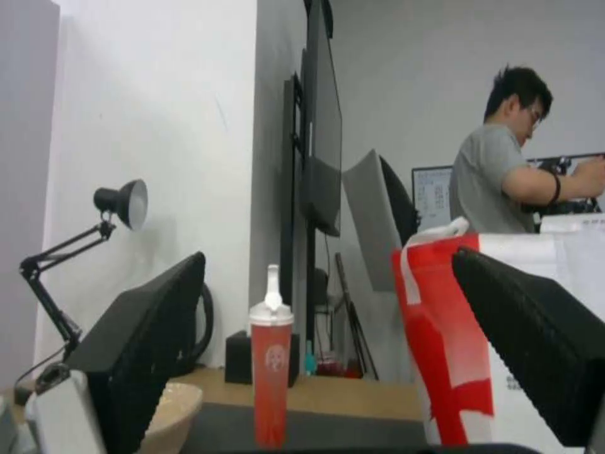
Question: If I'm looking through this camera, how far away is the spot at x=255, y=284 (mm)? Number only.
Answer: 1058

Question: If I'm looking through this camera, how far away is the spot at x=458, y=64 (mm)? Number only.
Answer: 2996

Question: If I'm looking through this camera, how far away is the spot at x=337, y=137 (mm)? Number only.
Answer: 1665

